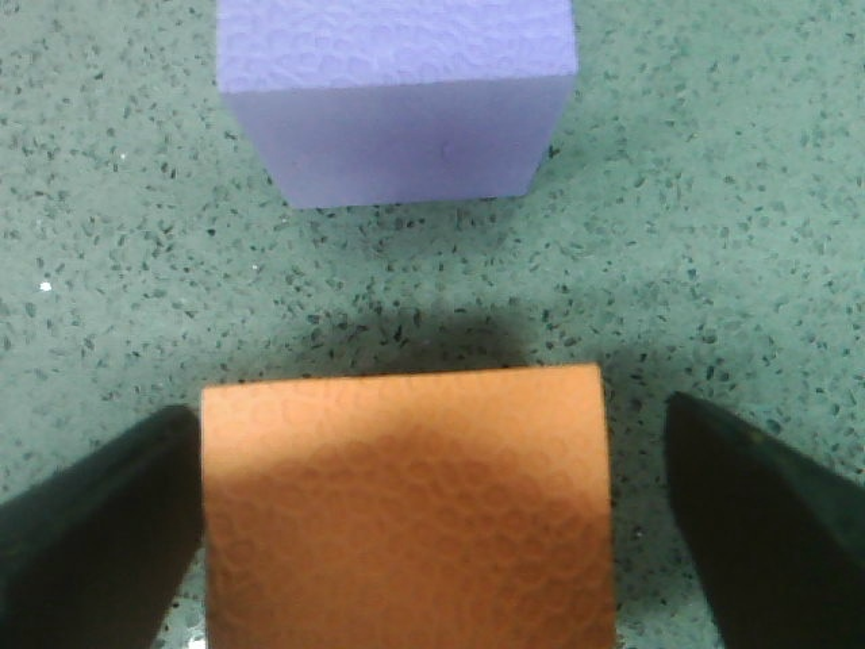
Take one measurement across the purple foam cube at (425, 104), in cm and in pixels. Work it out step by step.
Actual size ≈ 5.9 cm
Opposite edges: (225, 104), (565, 104)
Size in the image = 565 - 225 = 340 px
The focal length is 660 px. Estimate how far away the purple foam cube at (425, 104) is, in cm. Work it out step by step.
Distance from the camera = focal length · actual size / size in the image = 660 · 5.9 / 340 = 11.5 cm
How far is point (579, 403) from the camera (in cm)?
9.7
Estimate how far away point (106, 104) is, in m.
0.17
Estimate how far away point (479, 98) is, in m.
0.11
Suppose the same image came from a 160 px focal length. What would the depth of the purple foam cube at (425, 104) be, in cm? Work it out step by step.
Distance from the camera = focal length · actual size / size in the image = 160 · 5.9 / 340 = 2.8 cm
